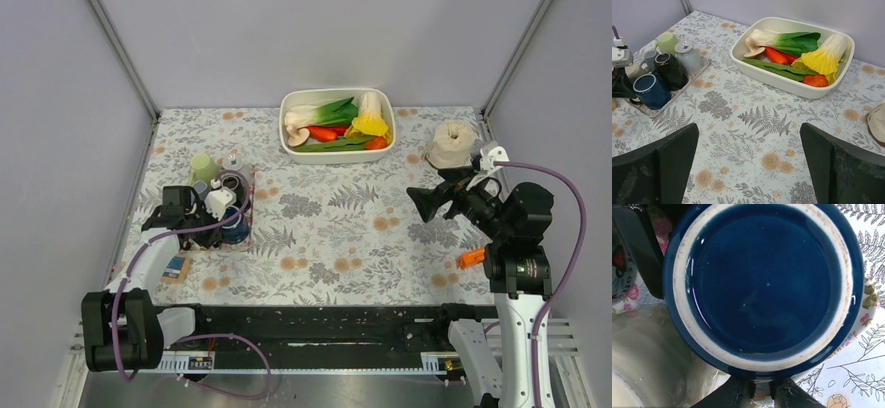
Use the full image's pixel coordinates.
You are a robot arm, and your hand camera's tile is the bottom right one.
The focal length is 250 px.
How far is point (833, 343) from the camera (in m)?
0.103
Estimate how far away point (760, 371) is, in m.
0.107
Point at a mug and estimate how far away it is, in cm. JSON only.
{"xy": [762, 283], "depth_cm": 10.1}
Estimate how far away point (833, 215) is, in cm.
9.0
